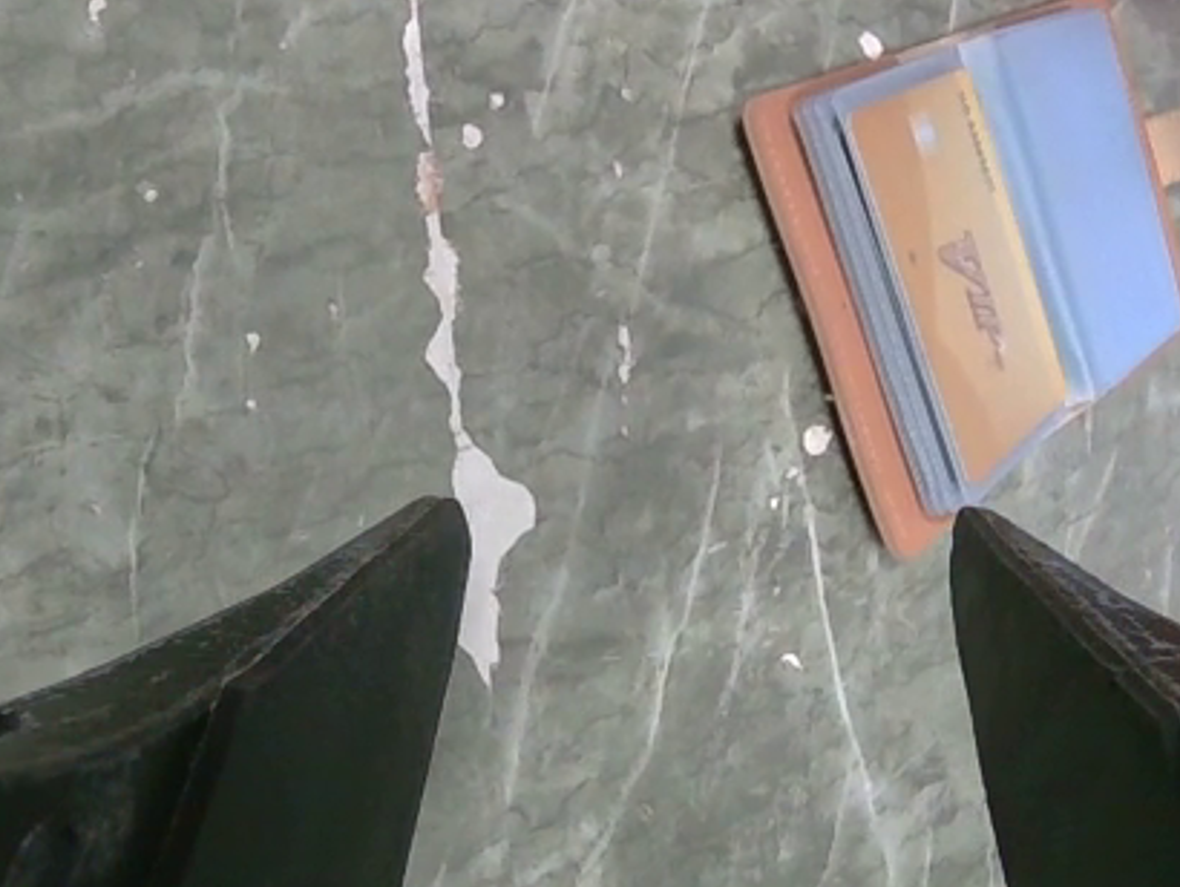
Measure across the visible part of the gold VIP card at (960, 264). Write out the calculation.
Actual span ≈ 8.6 cm
Edges: (905, 91), (1018, 448)
Span in the image = √((1018 - 905)² + (448 - 91)²) = 374 px
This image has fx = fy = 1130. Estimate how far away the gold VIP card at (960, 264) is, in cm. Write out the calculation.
Distance = focal length × actual span / span in the image = 1130 × 8.6 / 374 = 26.0 cm
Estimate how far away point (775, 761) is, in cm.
22.8
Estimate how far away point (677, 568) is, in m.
0.216
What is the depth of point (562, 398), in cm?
20.2
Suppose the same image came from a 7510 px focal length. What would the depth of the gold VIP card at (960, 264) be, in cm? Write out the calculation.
Distance = focal length × actual span / span in the image = 7510 × 8.6 / 374 = 172.7 cm
